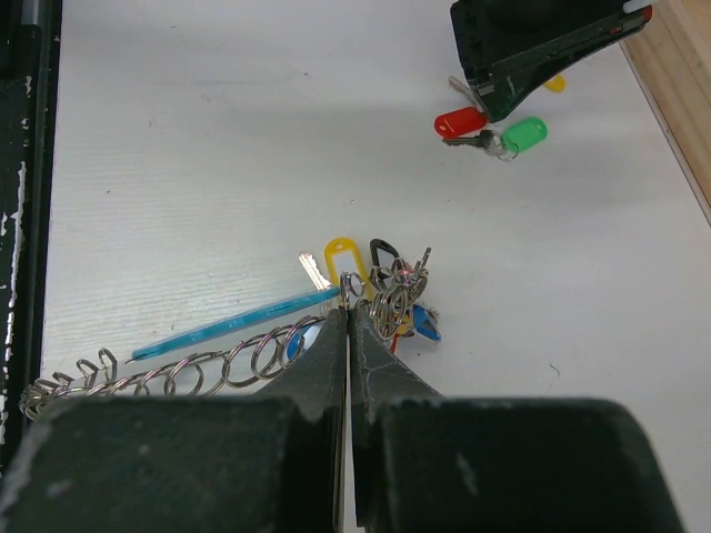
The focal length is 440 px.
In camera coordinates, pixel (457, 63) has a depth of 14.7 inches.
From the lens, pixel (471, 489) is about 1.2 inches away.
Between pixel (377, 109) and pixel (457, 63), the distance is 3.7 inches.
The depth of pixel (498, 271) exceeds that of pixel (168, 392) by 2.4 inches.
The range from the camera to pixel (46, 167) is 10.9 inches.
Pixel (377, 109) appears at a camera distance of 13.4 inches.
The Euclidean distance from pixel (457, 126) to pixel (168, 392) measures 11.0 inches.
